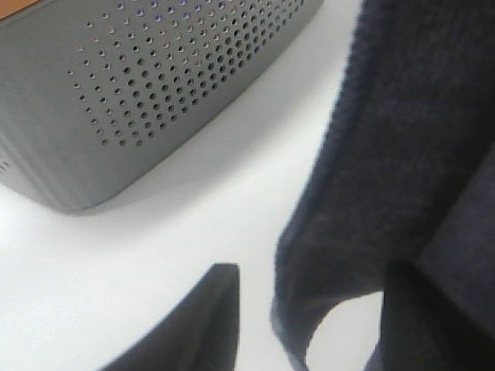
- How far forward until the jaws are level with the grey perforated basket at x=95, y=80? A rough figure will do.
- 20 centimeters
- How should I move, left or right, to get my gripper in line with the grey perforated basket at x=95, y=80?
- left
